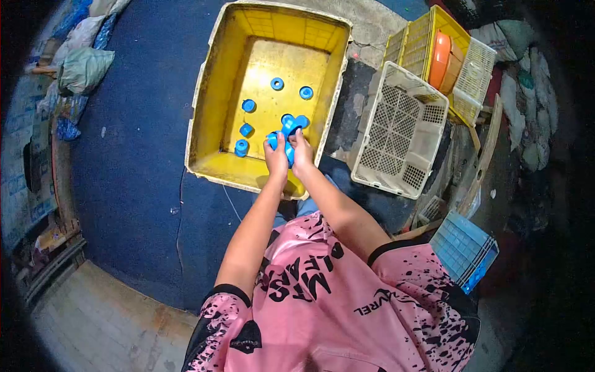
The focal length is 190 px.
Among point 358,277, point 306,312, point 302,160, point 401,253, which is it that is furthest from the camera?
point 302,160

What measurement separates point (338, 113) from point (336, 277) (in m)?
0.666

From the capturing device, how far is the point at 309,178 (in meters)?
0.480

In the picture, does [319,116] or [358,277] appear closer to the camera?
[358,277]

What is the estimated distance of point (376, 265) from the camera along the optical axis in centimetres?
29.1

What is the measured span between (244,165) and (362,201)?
1.050 m

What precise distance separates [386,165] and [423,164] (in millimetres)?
185

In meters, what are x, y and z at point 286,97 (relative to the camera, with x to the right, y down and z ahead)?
(-0.020, -0.389, 0.761)

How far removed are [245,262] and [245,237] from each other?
0.053m

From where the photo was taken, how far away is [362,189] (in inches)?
53.65

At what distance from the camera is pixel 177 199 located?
1.359m

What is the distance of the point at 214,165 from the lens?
0.654 meters

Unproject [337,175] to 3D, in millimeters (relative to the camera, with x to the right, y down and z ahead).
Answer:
(338, -82, 1357)

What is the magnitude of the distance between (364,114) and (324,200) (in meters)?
0.501

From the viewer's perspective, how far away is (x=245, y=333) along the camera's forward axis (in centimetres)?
18.5

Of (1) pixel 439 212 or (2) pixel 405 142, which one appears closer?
(2) pixel 405 142

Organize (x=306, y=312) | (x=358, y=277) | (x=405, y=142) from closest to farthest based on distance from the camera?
(x=306, y=312)
(x=358, y=277)
(x=405, y=142)

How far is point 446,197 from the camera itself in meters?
1.517

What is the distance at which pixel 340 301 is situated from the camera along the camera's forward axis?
0.212 m

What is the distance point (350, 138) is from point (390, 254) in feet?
1.938

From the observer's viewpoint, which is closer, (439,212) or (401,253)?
(401,253)

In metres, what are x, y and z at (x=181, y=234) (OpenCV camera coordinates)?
(-1.011, 0.433, 1.507)

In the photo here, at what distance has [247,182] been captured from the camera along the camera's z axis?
614mm
